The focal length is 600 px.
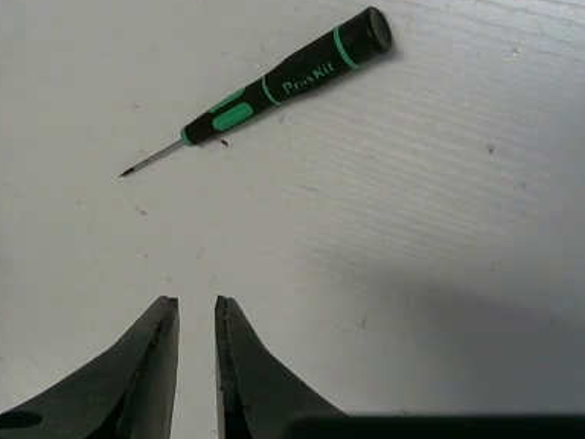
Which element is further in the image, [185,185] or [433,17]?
[185,185]

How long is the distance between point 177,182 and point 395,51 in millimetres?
116

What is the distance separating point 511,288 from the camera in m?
0.226

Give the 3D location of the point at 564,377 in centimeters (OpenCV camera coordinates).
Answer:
(9.8, 5.7, 22.6)

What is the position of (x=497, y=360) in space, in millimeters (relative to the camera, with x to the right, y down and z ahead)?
(77, 54, 235)

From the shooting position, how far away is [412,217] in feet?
0.773

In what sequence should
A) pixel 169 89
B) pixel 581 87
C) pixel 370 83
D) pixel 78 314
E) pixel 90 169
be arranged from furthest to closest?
pixel 78 314 > pixel 90 169 > pixel 169 89 > pixel 370 83 > pixel 581 87

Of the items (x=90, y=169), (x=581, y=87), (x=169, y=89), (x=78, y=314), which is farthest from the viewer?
(x=78, y=314)

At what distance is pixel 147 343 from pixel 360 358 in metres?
0.168

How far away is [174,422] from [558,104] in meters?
0.241

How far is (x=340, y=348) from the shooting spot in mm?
263

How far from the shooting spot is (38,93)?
12.05 inches

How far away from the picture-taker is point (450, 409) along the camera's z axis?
0.248 m

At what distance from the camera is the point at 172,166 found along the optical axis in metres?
0.279

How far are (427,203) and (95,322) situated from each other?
0.200 metres

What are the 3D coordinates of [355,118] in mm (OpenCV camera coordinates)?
(24, -39, 236)

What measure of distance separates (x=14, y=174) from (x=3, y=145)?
0.018 m

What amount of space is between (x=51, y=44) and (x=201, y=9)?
3.70 inches

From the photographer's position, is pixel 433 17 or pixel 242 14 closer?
pixel 433 17

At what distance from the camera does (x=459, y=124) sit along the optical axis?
0.220m

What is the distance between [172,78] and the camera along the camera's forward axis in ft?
0.878

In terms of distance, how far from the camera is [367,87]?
0.231 meters

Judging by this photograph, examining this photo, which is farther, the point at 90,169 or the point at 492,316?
the point at 90,169
